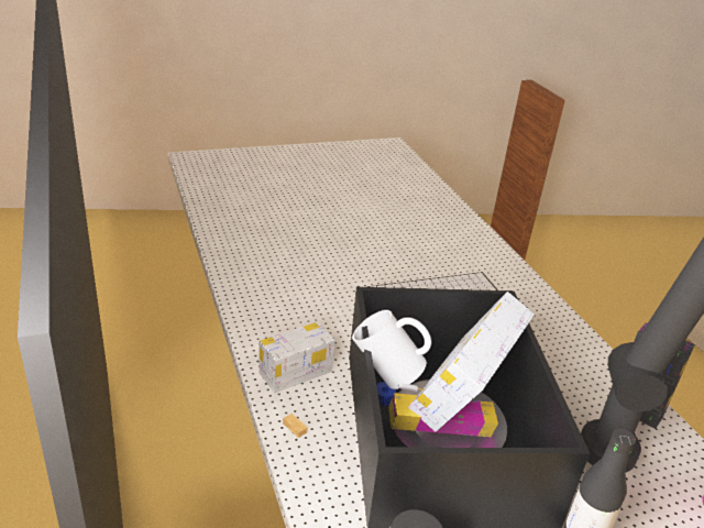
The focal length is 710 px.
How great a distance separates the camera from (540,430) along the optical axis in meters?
1.148

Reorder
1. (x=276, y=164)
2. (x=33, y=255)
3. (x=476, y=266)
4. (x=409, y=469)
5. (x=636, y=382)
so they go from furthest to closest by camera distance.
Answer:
1. (x=276, y=164)
2. (x=476, y=266)
3. (x=636, y=382)
4. (x=409, y=469)
5. (x=33, y=255)

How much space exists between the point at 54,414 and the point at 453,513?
686 mm

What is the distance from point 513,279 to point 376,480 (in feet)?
2.671

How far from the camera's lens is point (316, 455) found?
116.9 centimetres

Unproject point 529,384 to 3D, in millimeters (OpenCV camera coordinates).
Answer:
(303, 206, 1204)

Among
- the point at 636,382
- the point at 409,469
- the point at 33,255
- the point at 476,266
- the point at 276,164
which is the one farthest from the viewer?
the point at 276,164

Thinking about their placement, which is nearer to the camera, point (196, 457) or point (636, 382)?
point (636, 382)

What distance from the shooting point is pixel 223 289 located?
154.6 centimetres

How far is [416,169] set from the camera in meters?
2.160

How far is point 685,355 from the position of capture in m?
1.195

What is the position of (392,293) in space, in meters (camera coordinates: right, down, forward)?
(0.074, 0.054, 1.296)

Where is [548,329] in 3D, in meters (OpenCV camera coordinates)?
(0.423, 0.141, 1.520)

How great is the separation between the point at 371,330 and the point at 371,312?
0.383ft

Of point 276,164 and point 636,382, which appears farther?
point 276,164

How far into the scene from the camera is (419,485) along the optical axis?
3.289 ft

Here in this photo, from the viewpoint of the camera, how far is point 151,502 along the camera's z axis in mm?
2014

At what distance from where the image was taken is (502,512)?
1048 millimetres

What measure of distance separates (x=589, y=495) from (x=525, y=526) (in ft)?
0.449

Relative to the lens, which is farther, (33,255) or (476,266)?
(476,266)

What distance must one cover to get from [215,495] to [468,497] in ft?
4.002

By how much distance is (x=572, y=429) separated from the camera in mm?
1029

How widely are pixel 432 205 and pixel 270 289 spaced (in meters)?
0.619
